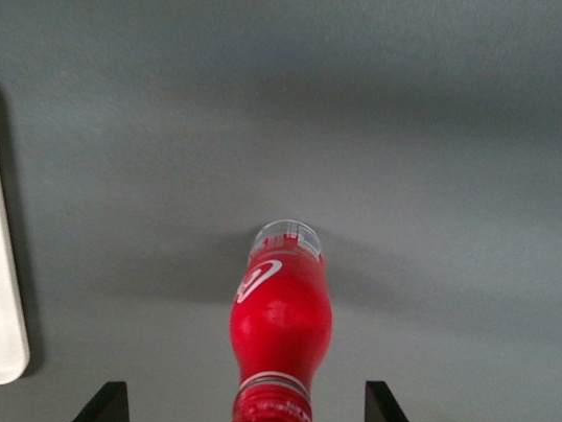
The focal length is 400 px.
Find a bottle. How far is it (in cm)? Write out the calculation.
Location: (281, 312)
Endpoints: (232, 346), (328, 346)
Span in the image = 328 - 232 = 96 px
Real span ≈ 4.1 cm
Distance from the camera = focal length × real span / span in the image = 400 × 4.1 / 96 = 17.1 cm
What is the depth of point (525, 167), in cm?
26.6
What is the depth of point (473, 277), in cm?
29.4
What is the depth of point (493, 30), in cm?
24.1
